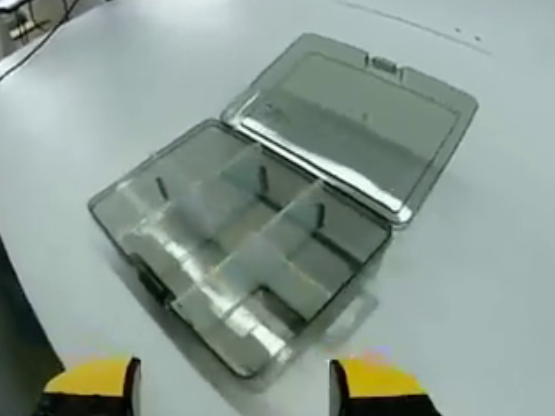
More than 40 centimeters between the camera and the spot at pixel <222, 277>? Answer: No
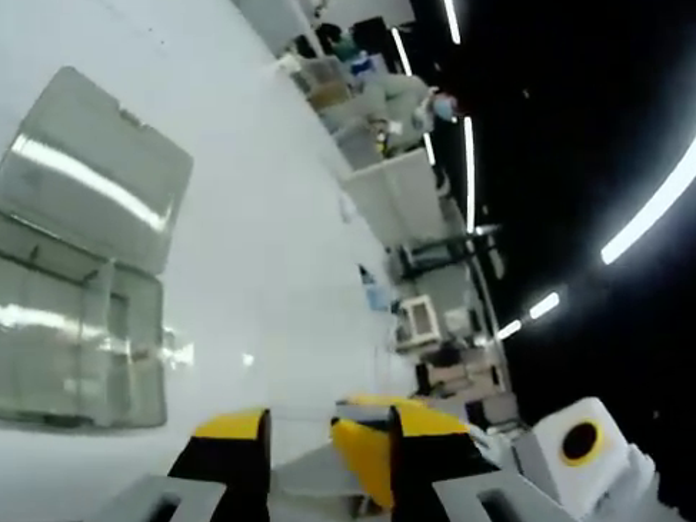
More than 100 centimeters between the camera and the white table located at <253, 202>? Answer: No
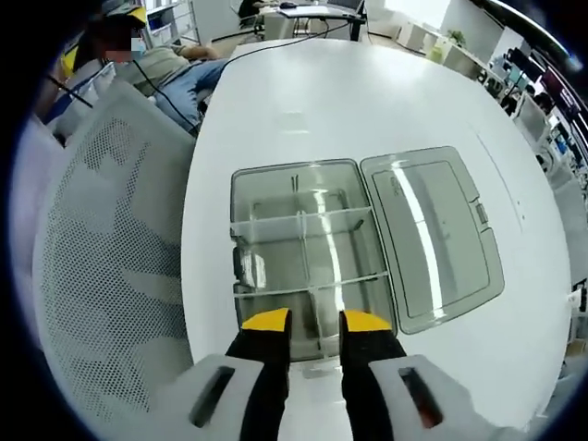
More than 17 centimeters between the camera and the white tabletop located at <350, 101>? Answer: Yes
